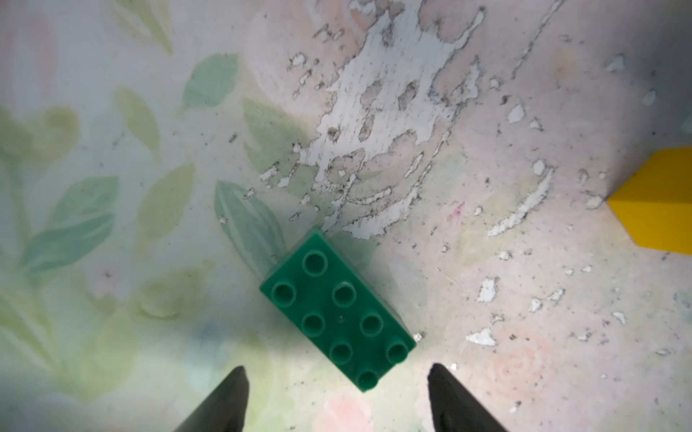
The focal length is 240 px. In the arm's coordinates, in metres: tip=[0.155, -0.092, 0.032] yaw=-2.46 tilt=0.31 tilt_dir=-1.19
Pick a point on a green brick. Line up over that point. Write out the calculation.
Green brick: at (337, 318)
Going straight down, the gripper lands at: (338, 368)
Error right in the picture ~ 0.000 m
Error up in the picture ~ 0.018 m
Picture right, in the arm's axes = (cos(yaw), sin(yaw)) = (cos(-2.46), sin(-2.46)) = (-0.777, -0.630)
Picture up, in the arm's axes = (-sin(yaw), cos(yaw)) = (0.630, -0.777)
Move = error right * picture right + error up * picture up = 0.000 * (-0.777, -0.630) + 0.018 * (0.630, -0.777) = (0.011, -0.014) m
Target = tip + move = (0.155, -0.092) + (0.011, -0.014) = (0.166, -0.106) m
Length of the move = sqrt(0.011**2 + (-0.014)**2) = 0.018 m
Lined up already (within 0.02 m)? 0.018 < 0.02, so yes
